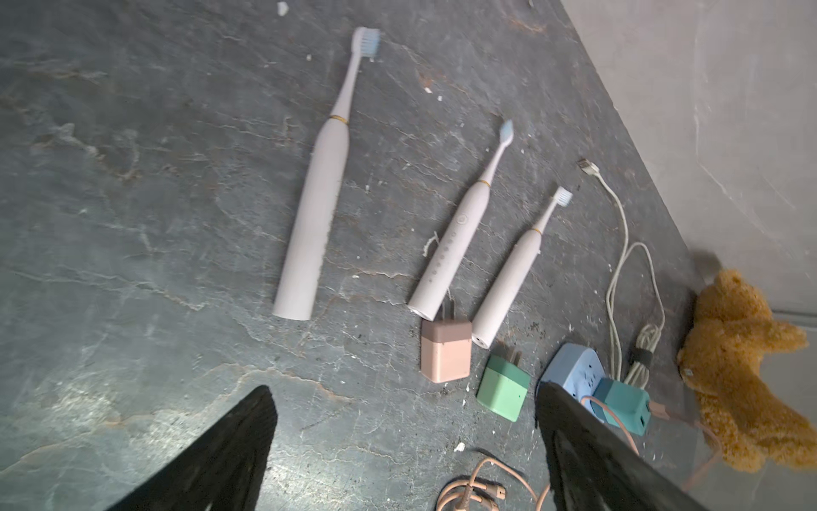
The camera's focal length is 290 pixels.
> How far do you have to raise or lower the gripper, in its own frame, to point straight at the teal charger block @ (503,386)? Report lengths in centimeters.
The gripper should go 14.7cm down.
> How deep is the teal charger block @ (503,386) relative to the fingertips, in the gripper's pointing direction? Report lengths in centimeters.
12.4cm or so.
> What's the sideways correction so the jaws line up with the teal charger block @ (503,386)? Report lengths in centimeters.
Probably 9.1cm right.
